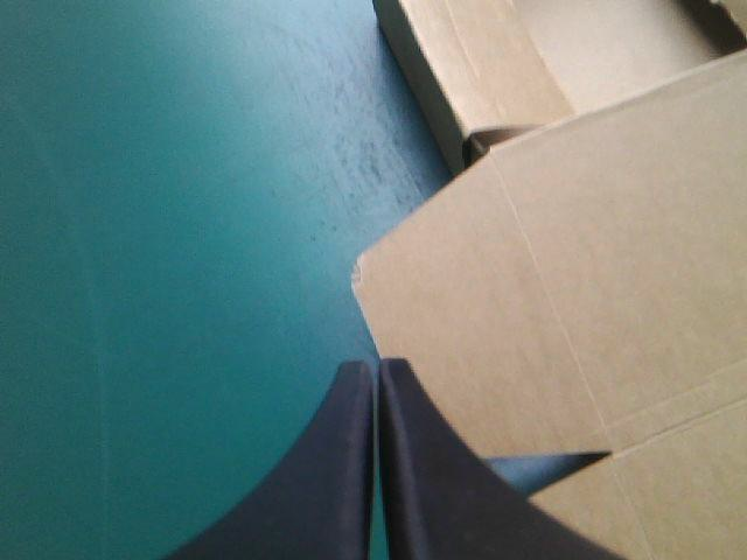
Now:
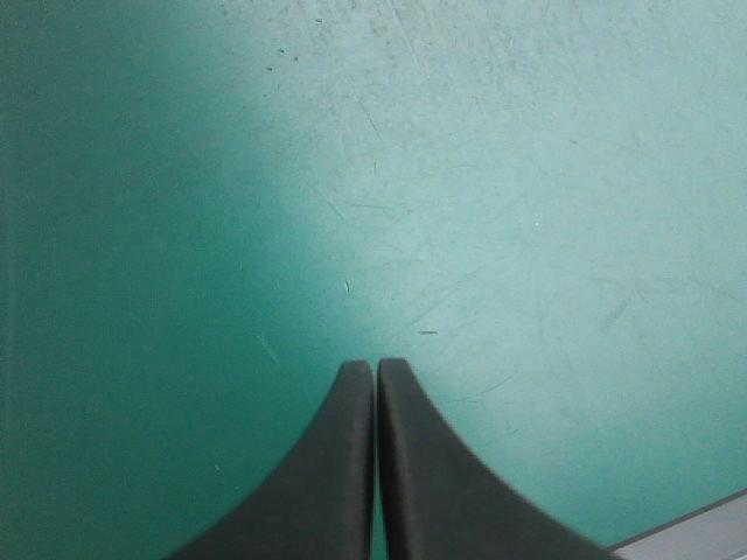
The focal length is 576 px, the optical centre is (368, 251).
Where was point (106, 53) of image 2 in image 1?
[179, 230]
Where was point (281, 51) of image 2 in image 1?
[322, 223]
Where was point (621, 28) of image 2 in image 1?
[609, 190]
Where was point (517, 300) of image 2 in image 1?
[537, 437]
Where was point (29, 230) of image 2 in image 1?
[118, 386]
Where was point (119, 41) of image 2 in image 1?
[189, 220]
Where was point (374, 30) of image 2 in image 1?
[398, 201]
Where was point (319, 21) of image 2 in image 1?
[352, 196]
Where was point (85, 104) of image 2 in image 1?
[163, 275]
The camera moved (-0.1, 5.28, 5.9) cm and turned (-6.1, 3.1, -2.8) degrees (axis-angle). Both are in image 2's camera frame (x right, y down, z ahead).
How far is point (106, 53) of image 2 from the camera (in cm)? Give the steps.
Same point in image 1: (179, 230)
Lens distortion: small
Corrected for the turn = (179, 230) rotated by (6.1, -3.1, 2.8) degrees = (144, 157)
Disparity in y = 157 - 53 = 104 px
Pixels from centre = 157 - 251 = -94 px
Depth = (focal length * move down - pixels from centre * move ahead) / disparity = (576 * 5.28 - (-94) * 5.9) / 104 = (3041.28 - (-554.6)) / 104 = 3595.88 / 104 = 34.6 cm
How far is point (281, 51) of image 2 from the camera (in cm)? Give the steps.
Same point in image 1: (322, 223)
Lens distortion: small
Corrected for the turn = (322, 223) rotated by (6.1, -3.1, 2.8) degrees = (293, 158)
Disparity in y = 158 - 51 = 107 px
Pixels from centre = 158 - 251 = -93 px
Depth = (focal length * move down - pixels from centre * move ahead) / disparity = (576 * 5.28 - (-93) * 5.9) / 107 = (3041.28 - (-548.7)) / 107 = 3589.98 / 107 = 33.6 cm
